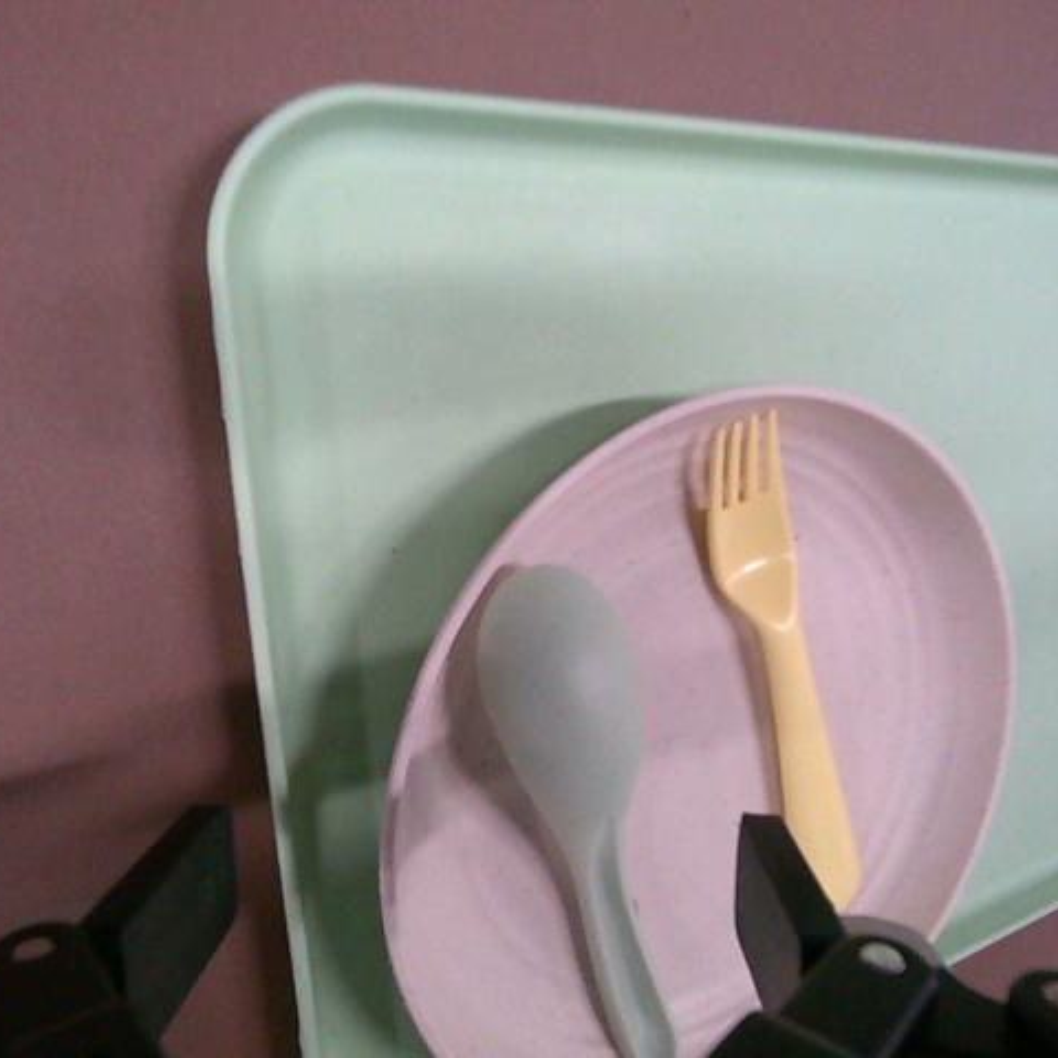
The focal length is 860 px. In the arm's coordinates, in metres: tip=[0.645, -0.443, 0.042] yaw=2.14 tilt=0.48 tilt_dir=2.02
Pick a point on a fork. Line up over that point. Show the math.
Fork: at (776, 620)
Going straight down, the gripper lands at: (426, 793)
Error right in the image ≈ 0.098 m
Error up in the image ≈ 0.030 m
Image right, in the arm's axes = (cos(yaw), sin(yaw)) = (cos(2.14), sin(2.14)) = (-0.539, 0.842)
Image up, in the arm's axes = (-sin(yaw), cos(yaw)) = (-0.842, -0.539)
Move = error right * image right + error up * image up = 0.098 * (-0.539, 0.842) + 0.030 * (-0.842, -0.539) = (-0.078, 0.066) m
New position = tip + move = (0.645, -0.443) + (-0.078, 0.066) = (0.567, -0.377) m
Length of the move = sqrt((-0.078)^2 + 0.066^2) = 0.102 m
Already lined up (within 0.02 m)? 0.102 >= 0.02, so no
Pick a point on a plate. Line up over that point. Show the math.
Plate: at (909, 640)
Going straight down, the gripper lands at: (426, 793)
Error right in the image ≈ 0.159 m
Error up in the image ≈ 0.013 m
Image right, in the arm's axes = (cos(yaw), sin(yaw)) = (cos(2.14), sin(2.14)) = (-0.539, 0.842)
Image up, in the arm's axes = (-sin(yaw), cos(yaw)) = (-0.842, -0.539)
Move = error right * image right + error up * image up = 0.159 * (-0.539, 0.842) + 0.013 * (-0.842, -0.539) = (-0.097, 0.127) m
New position = tip + move = (0.645, -0.443) + (-0.097, 0.127) = (0.548, -0.316) m
Length of the move = sqrt((-0.097)^2 + 0.127^2) = 0.160 m
Already lined up (within 0.02 m)? 0.160 >= 0.02, so no
